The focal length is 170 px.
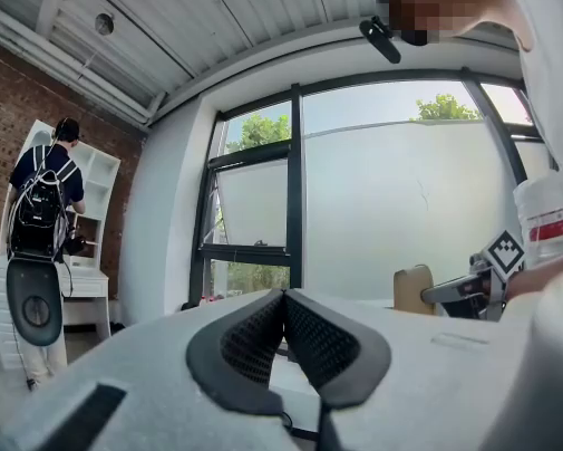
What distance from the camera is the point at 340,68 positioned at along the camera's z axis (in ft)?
3.573

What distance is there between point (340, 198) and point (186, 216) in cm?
125.3

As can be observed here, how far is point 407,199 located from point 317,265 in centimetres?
75.7

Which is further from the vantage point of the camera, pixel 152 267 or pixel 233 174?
pixel 233 174

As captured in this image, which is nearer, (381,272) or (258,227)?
(381,272)

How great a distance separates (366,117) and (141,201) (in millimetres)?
2318

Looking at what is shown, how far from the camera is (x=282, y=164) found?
137.1cm

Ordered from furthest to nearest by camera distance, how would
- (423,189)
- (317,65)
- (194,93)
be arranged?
(194,93) > (317,65) > (423,189)

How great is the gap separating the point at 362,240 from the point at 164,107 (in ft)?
8.520

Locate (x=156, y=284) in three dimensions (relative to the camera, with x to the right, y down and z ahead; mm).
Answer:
(-1004, 493, 1163)

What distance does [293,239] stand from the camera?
1096mm

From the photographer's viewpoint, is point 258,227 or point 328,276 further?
point 258,227

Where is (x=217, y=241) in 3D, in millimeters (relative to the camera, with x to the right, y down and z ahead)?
(-627, 166, 1613)

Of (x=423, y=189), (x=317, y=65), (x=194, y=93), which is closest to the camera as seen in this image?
(x=423, y=189)

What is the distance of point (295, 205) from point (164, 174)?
1278 millimetres

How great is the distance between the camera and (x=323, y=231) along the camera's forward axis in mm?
1140

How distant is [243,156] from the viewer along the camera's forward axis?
4.508 feet

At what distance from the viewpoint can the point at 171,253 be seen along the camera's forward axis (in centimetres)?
119.0

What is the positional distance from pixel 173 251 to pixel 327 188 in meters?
1.283

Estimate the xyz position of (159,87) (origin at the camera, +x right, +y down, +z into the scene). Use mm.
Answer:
(-1534, -1676, 1417)

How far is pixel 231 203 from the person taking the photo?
1.535 metres

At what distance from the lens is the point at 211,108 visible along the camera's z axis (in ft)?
5.010

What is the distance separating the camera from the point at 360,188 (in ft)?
3.559
